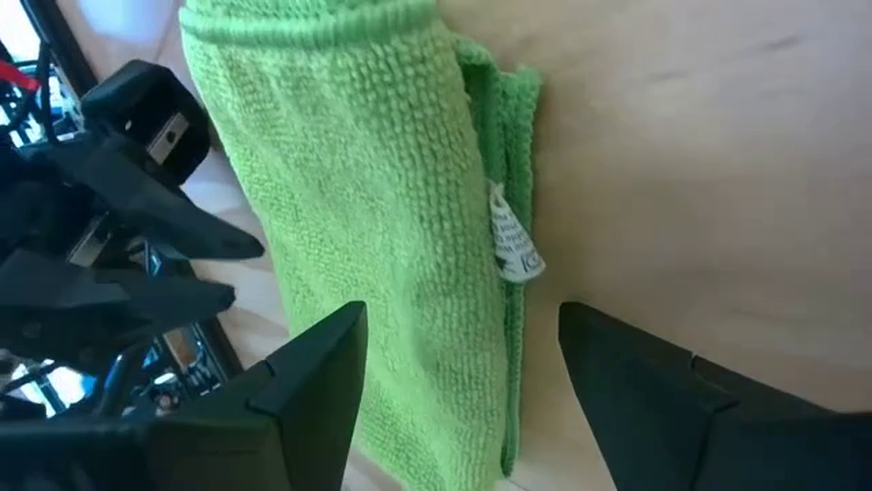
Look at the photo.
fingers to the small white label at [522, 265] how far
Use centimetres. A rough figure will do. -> 2
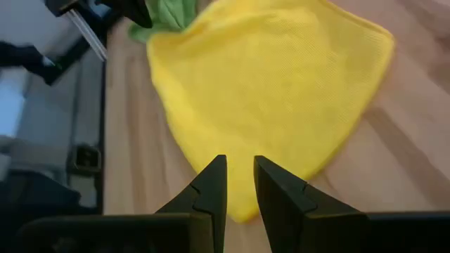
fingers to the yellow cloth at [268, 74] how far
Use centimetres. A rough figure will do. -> 21
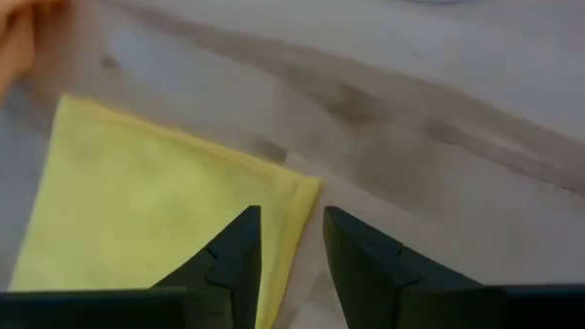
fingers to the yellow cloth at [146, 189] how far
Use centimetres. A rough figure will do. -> 13
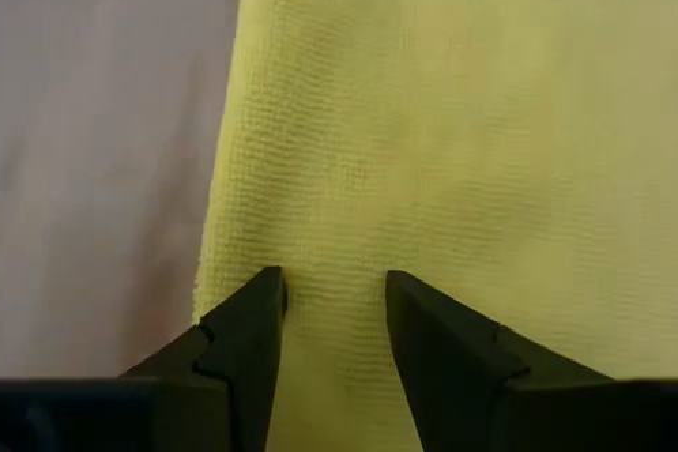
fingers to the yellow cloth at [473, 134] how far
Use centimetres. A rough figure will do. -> 6
